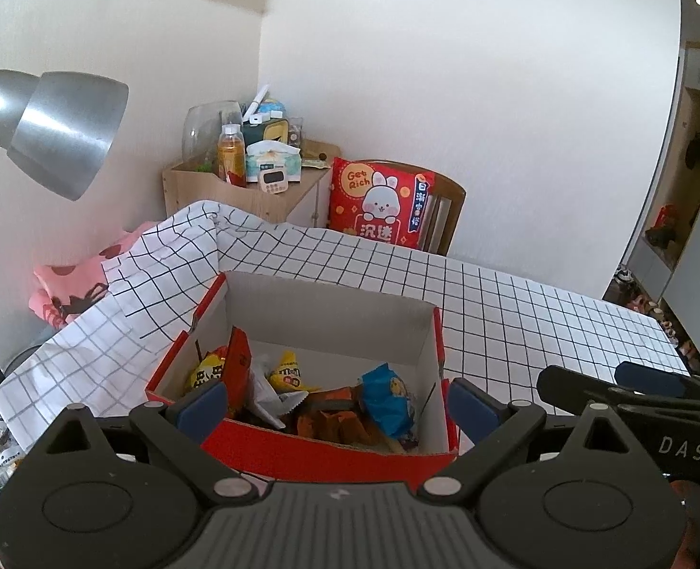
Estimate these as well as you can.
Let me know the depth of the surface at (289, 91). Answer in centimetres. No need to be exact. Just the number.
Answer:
118
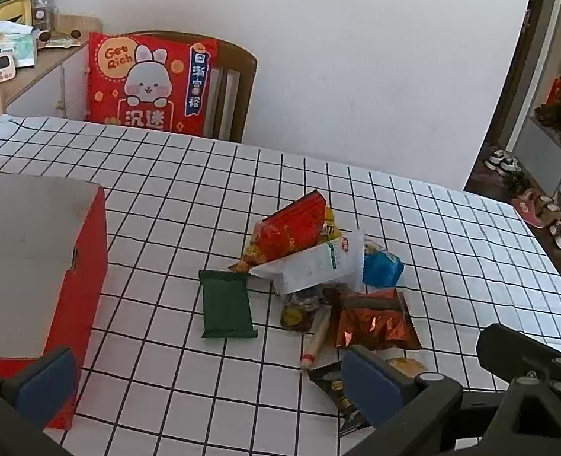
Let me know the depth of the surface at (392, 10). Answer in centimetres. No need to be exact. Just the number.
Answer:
116
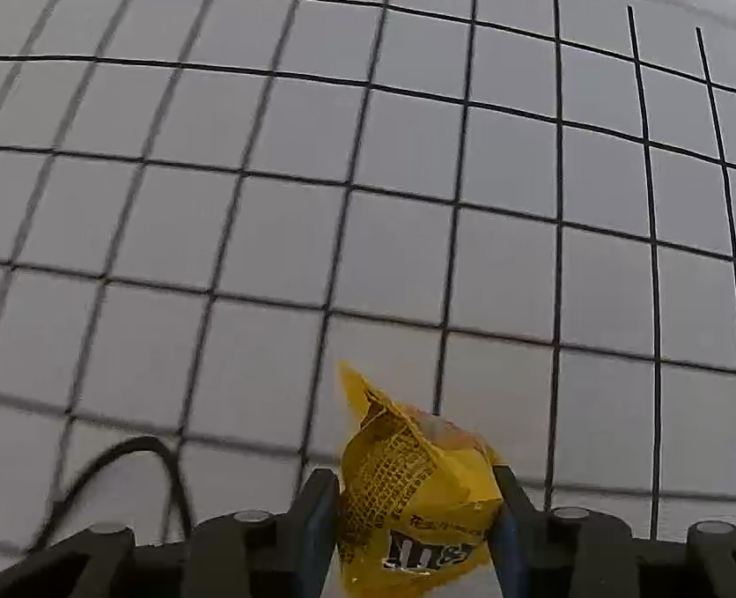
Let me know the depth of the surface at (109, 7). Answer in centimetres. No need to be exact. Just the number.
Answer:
26
